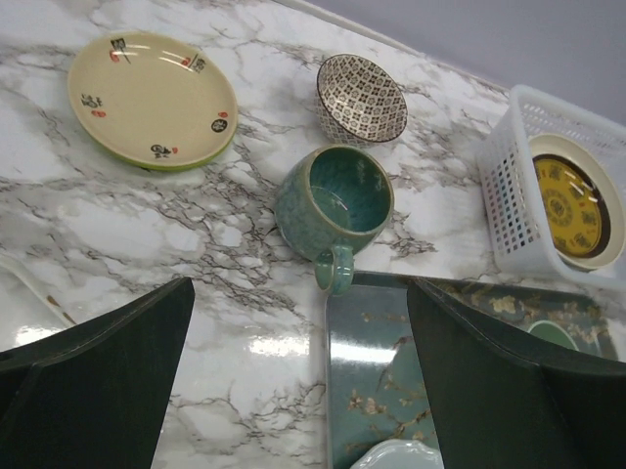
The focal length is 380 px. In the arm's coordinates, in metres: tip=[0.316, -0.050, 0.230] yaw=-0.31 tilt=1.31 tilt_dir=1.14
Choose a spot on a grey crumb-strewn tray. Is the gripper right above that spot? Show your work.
Grey crumb-strewn tray: pixel (377, 393)
Spot straight below the gripper: (202, 351)
Error right in the picture ≈ 0.171 m
Error up in the picture ≈ -0.032 m
Picture right, in the arm's axes = (cos(yaw), sin(yaw)) = (cos(-0.31), sin(-0.31)) = (0.952, -0.305)
Picture up, in the arm's axes = (-sin(yaw), cos(yaw)) = (0.305, 0.952)
Move = error right × picture right + error up × picture up = 0.171 × (0.952, -0.305) + (-0.032) × (0.305, 0.952) = (0.153, -0.083) m
Target = tip + move = (0.316, -0.050) + (0.153, -0.083) = (0.469, -0.133) m
Length of the move = √(0.153² + (-0.083)²) = 0.174 m
Lined up (within 0.02 m)? 0.174 ≥ 0.02, so no
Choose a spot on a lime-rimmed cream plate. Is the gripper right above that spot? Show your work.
Lime-rimmed cream plate: pixel (149, 95)
Spot straight below the gripper: (202, 351)
Error right in the picture ≈ -0.082 m
Error up in the picture ≈ 0.238 m
Picture right, in the arm's axes = (cos(yaw), sin(yaw)) = (cos(-0.31), sin(-0.31)) = (0.952, -0.305)
Picture up, in the arm's axes = (-sin(yaw), cos(yaw)) = (0.305, 0.952)
Move = error right × picture right + error up × picture up = -0.082 × (0.952, -0.305) + 0.238 × (0.305, 0.952) = (-0.005, 0.252) m
Target = tip + move = (0.316, -0.050) + (-0.005, 0.252) = (0.311, 0.202) m
Length of the move = √((-0.005)² + 0.252²) = 0.252 m
Lined up (within 0.02 m)? 0.252 ≥ 0.02, so no
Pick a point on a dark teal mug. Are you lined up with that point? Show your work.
Dark teal mug: pixel (334, 207)
Spot straight below the gripper: (202, 351)
Error right in the picture ≈ 0.121 m
Error up in the picture ≈ 0.157 m
Picture right, in the arm's axes = (cos(yaw), sin(yaw)) = (cos(-0.31), sin(-0.31)) = (0.952, -0.305)
Picture up, in the arm's axes = (-sin(yaw), cos(yaw)) = (0.305, 0.952)
Move = error right × picture right + error up × picture up = 0.121 × (0.952, -0.305) + 0.157 × (0.305, 0.952) = (0.163, 0.113) m
Target = tip + move = (0.316, -0.050) + (0.163, 0.113) = (0.479, 0.063) m
Length of the move = √(0.163² + 0.113²) = 0.198 m
Lined up (within 0.02 m)? 0.198 ≥ 0.02, so no
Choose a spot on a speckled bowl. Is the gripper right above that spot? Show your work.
Speckled bowl: pixel (362, 105)
Spot straight below the gripper: (202, 351)
Error right in the picture ≈ 0.157 m
Error up in the picture ≈ 0.304 m
Picture right, in the arm's axes = (cos(yaw), sin(yaw)) = (cos(-0.31), sin(-0.31)) = (0.952, -0.305)
Picture up, in the arm's axes = (-sin(yaw), cos(yaw)) = (0.305, 0.952)
Move = error right × picture right + error up × picture up = 0.157 × (0.952, -0.305) + 0.304 × (0.305, 0.952) = (0.242, 0.242) m
Target = tip + move = (0.316, -0.050) + (0.242, 0.242) = (0.558, 0.192) m
Length of the move = √(0.242² + 0.242²) = 0.342 m
Lined up (within 0.02 m)? 0.342 ≥ 0.02, so no
